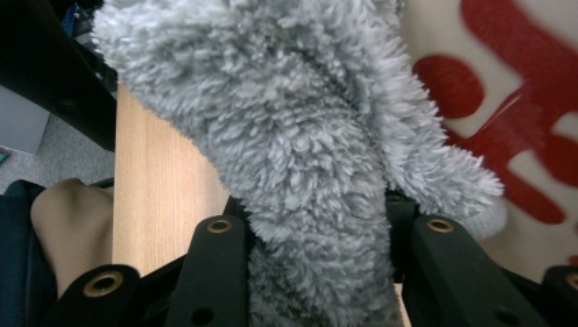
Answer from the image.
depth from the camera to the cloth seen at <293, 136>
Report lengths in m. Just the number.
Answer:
0.068
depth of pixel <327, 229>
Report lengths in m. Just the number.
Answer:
0.070
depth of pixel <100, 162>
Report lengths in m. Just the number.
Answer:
1.041
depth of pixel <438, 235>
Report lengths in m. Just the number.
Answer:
0.069
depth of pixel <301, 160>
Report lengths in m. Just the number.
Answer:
0.069
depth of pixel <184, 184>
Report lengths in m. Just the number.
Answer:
0.198
